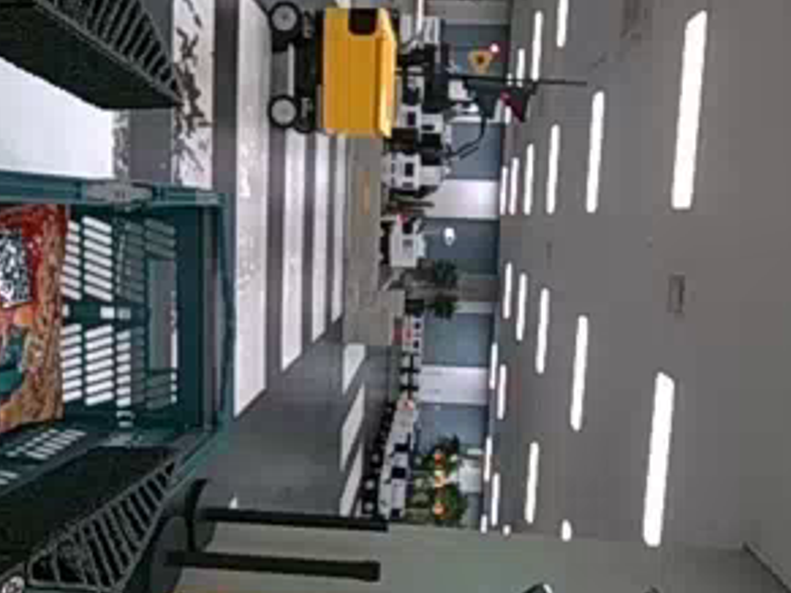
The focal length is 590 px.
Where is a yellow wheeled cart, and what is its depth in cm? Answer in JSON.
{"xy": [341, 42], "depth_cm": 343.1}
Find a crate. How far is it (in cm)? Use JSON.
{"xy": [148, 286], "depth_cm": 47.3}
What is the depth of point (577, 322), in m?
6.707
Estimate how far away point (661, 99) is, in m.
4.477
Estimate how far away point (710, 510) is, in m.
3.363
